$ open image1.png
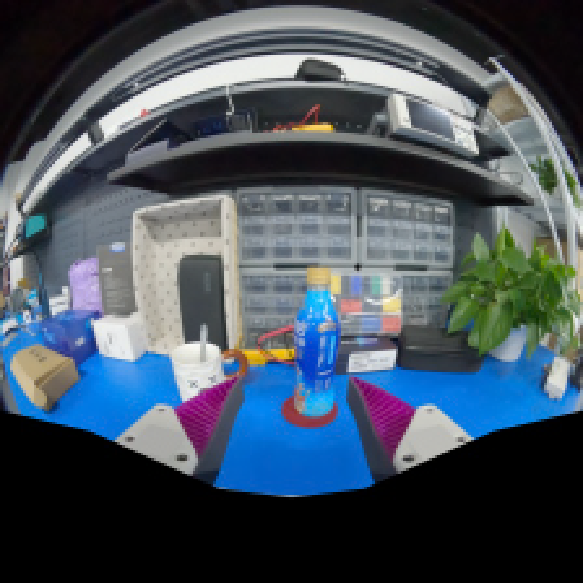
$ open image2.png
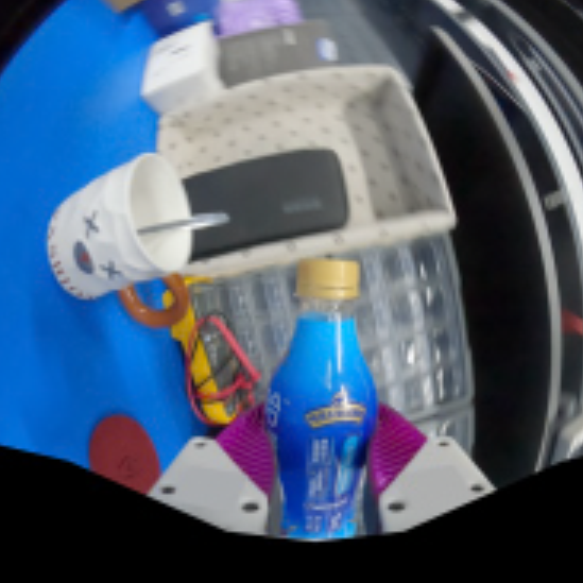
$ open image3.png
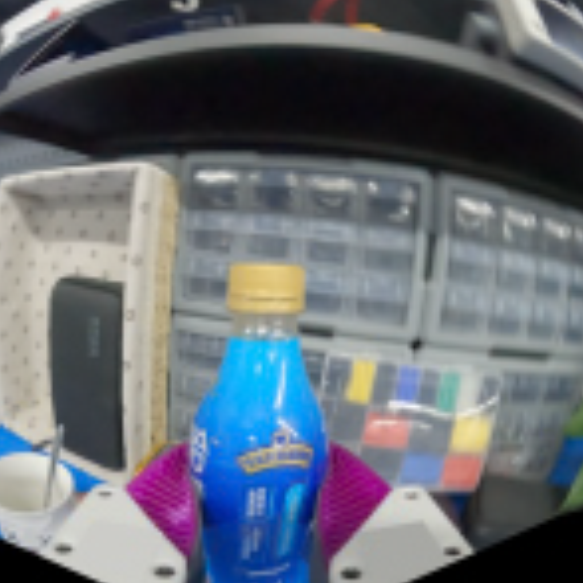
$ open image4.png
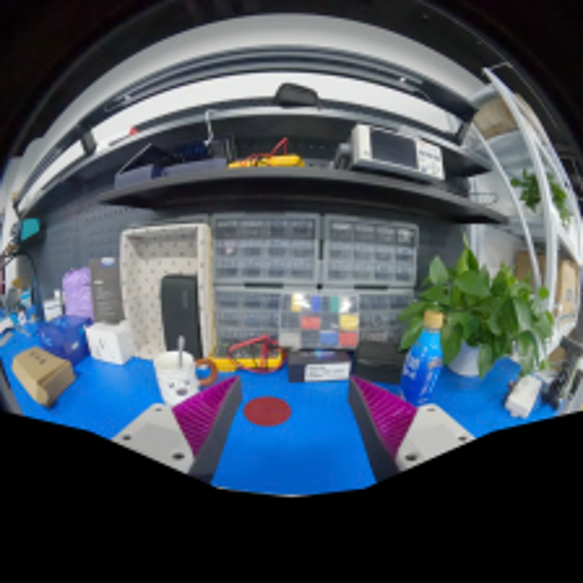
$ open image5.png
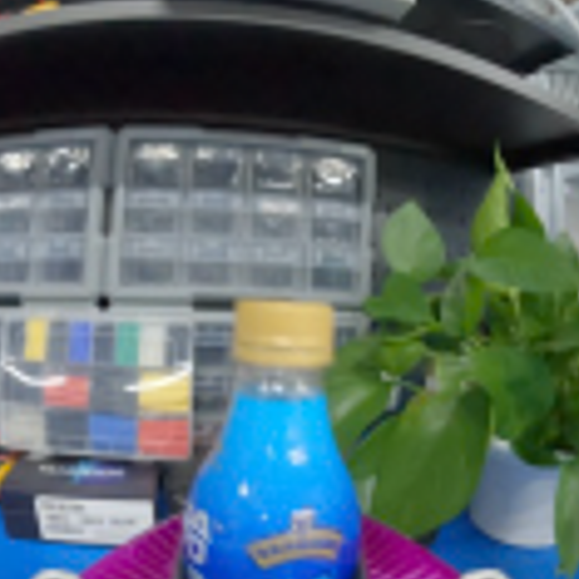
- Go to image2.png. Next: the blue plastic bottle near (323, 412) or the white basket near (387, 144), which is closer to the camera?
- The blue plastic bottle.
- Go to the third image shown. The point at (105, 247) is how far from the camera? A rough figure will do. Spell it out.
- Thirty-seven centimetres.
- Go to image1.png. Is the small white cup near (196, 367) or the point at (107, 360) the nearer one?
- The small white cup near (196, 367).
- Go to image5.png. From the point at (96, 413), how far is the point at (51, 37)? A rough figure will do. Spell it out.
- Thirty-four centimetres.
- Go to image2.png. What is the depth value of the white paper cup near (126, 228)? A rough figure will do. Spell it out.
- Twelve centimetres.
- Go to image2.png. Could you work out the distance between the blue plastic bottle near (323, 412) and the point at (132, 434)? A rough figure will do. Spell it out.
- Nineteen centimetres.
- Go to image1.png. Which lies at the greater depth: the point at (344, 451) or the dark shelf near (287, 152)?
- The dark shelf near (287, 152).
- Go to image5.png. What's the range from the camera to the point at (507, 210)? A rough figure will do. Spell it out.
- Thirty-five centimetres.
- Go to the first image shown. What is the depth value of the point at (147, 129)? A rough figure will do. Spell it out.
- Forty-five centimetres.
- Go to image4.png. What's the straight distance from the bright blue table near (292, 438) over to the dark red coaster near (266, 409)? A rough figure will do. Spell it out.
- Nine centimetres.
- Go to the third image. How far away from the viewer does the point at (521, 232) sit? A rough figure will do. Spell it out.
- Thirty-three centimetres.
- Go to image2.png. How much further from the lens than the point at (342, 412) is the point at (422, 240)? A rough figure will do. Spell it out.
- Twenty-seven centimetres.
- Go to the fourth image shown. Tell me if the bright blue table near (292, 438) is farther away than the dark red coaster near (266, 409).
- No.
